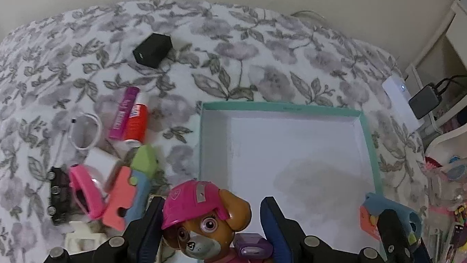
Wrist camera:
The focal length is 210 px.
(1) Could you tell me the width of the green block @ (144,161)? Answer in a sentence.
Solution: Edge to edge, the green block @ (144,161) spans 3.1 cm.
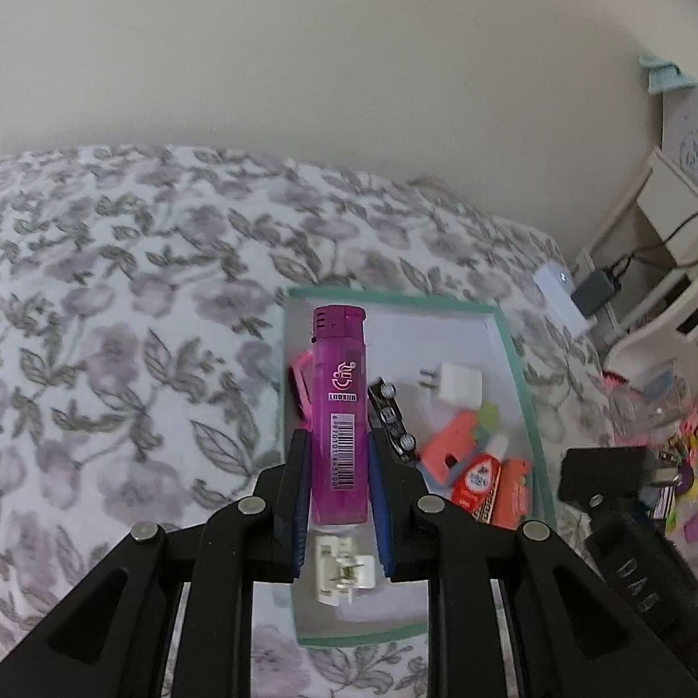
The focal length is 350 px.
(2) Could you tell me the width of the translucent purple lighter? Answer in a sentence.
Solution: Edge to edge, the translucent purple lighter spans 1.9 cm.
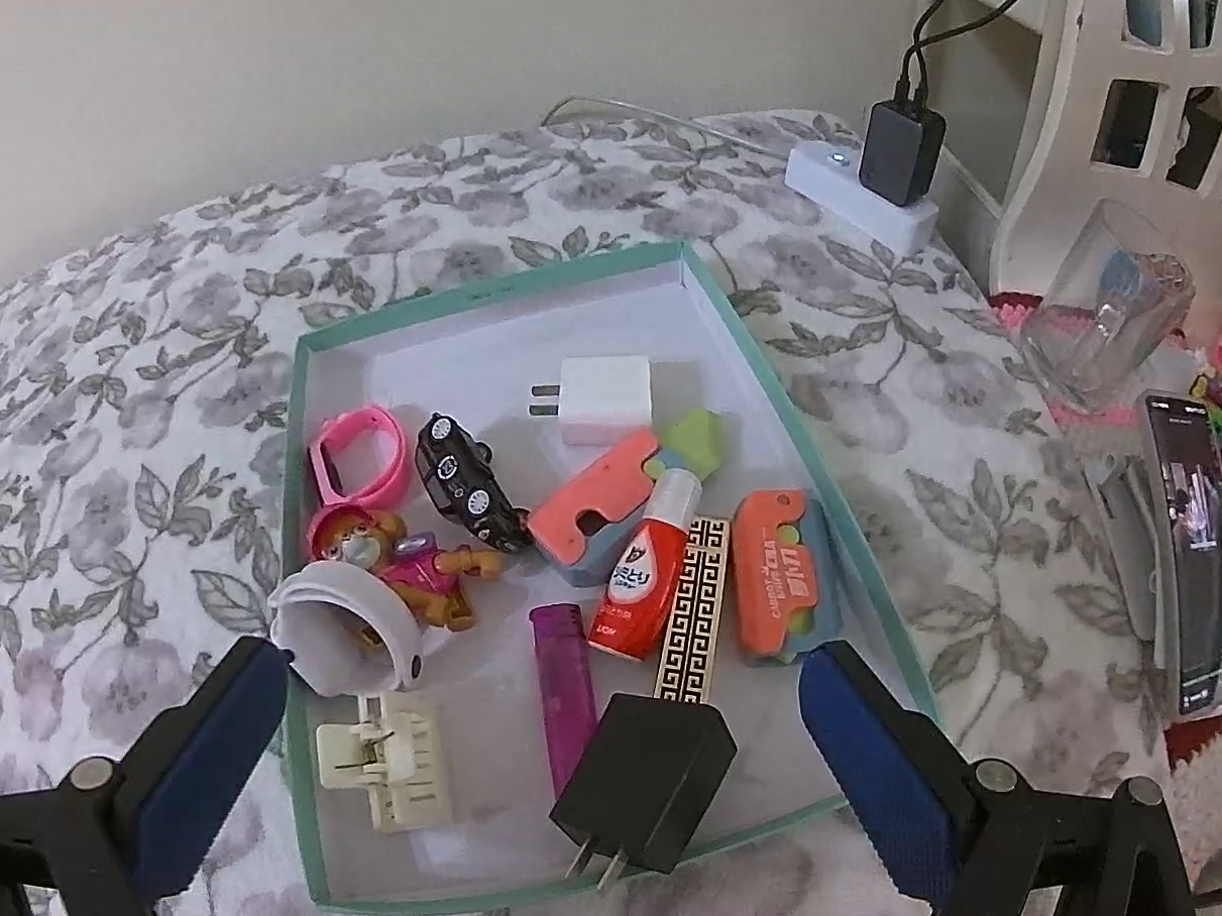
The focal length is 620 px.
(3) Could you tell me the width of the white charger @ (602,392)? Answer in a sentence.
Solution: Edge to edge, the white charger @ (602,392) spans 4.3 cm.
